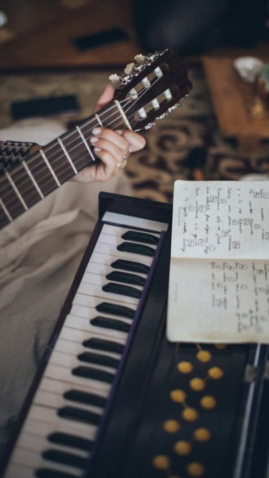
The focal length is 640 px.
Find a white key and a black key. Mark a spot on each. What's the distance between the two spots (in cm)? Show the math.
White key: pixel (41, 462), depth ≈ 76.3 cm
Black key: pixel (70, 441), depth ≈ 76.7 cm
Offset across the image ≈ 4.2 cm
Depth offset = 76.7 − 76.3 = 0.4 cm
Straight-line distance = √(offset across the image² + depth offset²) = √(4.2² + 0.4²) = 4.2 cm
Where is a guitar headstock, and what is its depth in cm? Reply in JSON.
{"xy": [151, 87], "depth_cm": 92.4}
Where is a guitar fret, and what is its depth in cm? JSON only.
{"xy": [15, 189], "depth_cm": 88.9}
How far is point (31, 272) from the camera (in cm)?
103.3
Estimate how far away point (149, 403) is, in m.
0.773
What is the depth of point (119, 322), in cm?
84.3
